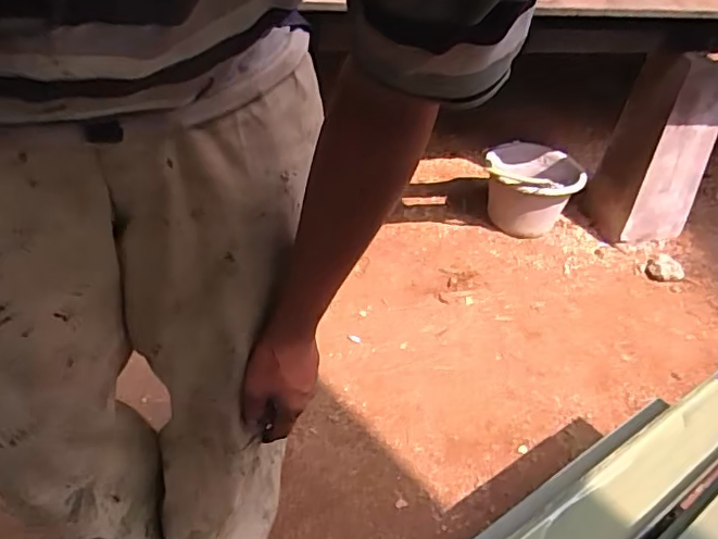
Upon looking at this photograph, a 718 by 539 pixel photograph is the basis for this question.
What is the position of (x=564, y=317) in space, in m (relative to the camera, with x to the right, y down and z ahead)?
(0.546, 0.130, 1.616)

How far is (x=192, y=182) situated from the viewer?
514 millimetres

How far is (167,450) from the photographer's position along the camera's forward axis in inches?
29.61

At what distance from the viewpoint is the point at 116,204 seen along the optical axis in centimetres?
51.0

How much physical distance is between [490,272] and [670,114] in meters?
0.623

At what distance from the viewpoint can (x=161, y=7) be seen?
0.813 ft

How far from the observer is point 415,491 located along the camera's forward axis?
1.116 meters

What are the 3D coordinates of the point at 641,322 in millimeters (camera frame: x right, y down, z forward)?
(763, 143, 1638)

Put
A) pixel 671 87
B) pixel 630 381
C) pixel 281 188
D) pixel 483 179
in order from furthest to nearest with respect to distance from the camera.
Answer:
pixel 483 179 > pixel 671 87 > pixel 630 381 > pixel 281 188

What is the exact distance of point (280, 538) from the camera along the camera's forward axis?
103.1cm

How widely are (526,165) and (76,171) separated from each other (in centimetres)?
161.3

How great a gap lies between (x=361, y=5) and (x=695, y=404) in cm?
90.9

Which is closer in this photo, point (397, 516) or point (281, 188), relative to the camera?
point (281, 188)

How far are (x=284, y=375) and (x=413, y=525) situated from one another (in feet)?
2.009

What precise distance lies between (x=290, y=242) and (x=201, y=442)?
264 mm

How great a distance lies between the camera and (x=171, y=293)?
0.577 metres

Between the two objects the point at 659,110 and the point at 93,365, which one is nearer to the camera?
the point at 93,365

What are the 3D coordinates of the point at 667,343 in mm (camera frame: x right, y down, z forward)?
(791, 192, 1553)

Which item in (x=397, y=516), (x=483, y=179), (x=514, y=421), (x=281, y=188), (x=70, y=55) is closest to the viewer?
(x=70, y=55)

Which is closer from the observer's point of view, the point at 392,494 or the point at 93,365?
the point at 93,365

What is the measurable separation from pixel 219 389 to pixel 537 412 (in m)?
0.892

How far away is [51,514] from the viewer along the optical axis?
0.623 m

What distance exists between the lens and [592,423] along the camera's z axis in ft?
4.257
